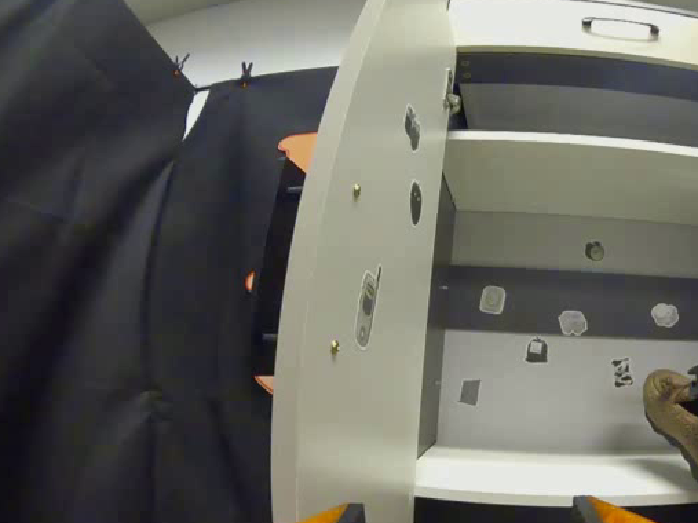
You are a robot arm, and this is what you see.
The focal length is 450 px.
**Checking: how far is the surface at 178,485 from the surface at 349,357? Roughly is fine.**
1002 millimetres

**Could you work out the distance between the cabinet seen at 609,163 and the surface at 471,44? Roughly is fine.**
293 millimetres

**How much distance separates the camera from the surface at 402,46? Roughly is fine.**
320 millimetres

**Distance of the surface at 402,46 relative to the surface at 636,11? Roughly is fine.**
524 millimetres

**From this vantage point, how far off is the cabinet seen at 609,163? Roughly is fine.**
485 millimetres

